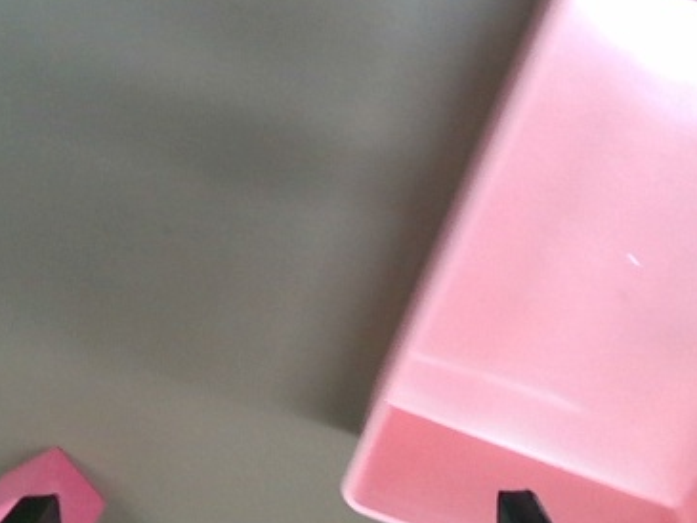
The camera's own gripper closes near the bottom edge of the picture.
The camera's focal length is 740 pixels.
**Question:** Advance the TCP 180 mm along its approach direction: would it remain short of the pink bin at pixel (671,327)? Return a boolean.
**Answer:** true

**Question:** Would you say the pink cube at pixel (50,474) is less than 300 mm from the gripper's fingertips? Return a boolean.
**Answer:** false

**Question:** On which side, left or right, of the fingers is the pink bin?
**Answer:** right

